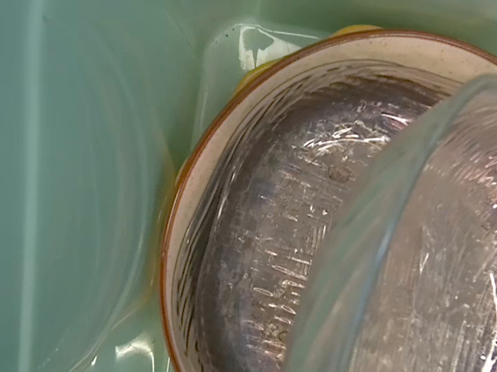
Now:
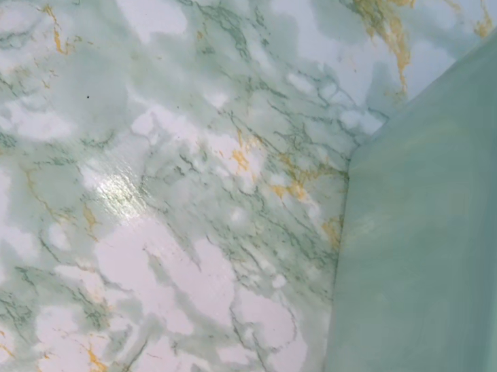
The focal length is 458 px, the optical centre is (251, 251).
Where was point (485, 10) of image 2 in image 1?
out of view
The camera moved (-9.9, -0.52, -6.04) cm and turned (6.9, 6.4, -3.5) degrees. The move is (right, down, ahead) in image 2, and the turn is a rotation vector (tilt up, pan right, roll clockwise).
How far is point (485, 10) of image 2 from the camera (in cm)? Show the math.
In image 1: out of view, so can't triangulate
Estimated depth ~ 30.5 cm
